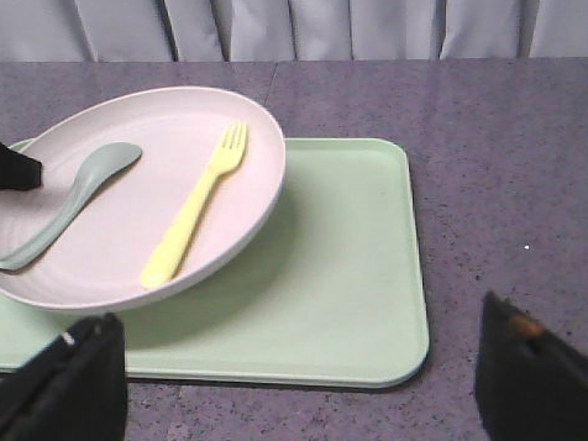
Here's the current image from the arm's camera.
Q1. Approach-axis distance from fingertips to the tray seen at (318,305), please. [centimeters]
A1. Approximately 25.4 cm.

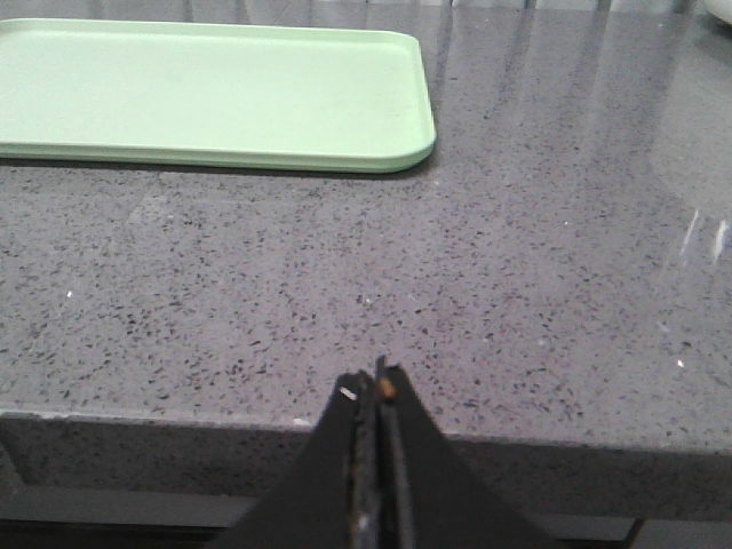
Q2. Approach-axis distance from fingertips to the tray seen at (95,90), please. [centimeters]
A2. Approximately 30.2 cm.

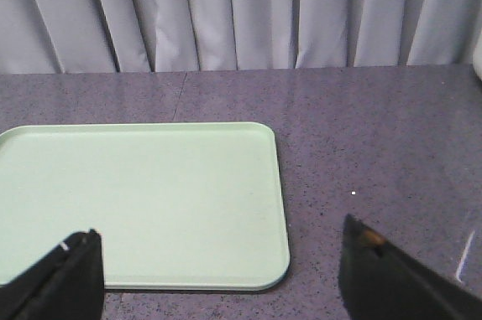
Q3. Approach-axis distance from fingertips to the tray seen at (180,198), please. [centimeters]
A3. Approximately 30.5 cm.

